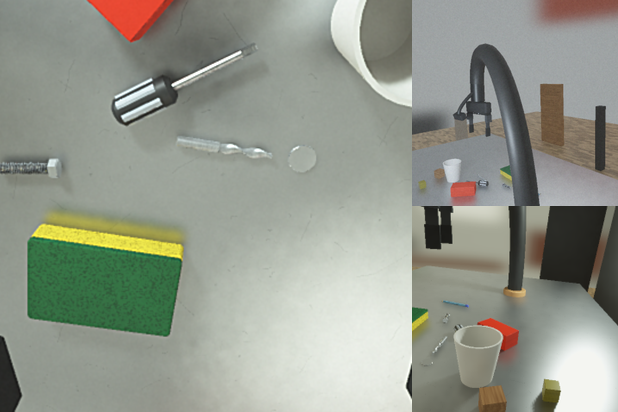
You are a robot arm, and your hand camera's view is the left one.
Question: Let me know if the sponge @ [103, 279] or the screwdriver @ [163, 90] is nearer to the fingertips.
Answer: The closer one is the screwdriver.

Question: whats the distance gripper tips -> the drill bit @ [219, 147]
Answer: The drill bit @ [219, 147] is 0.19 metres away.

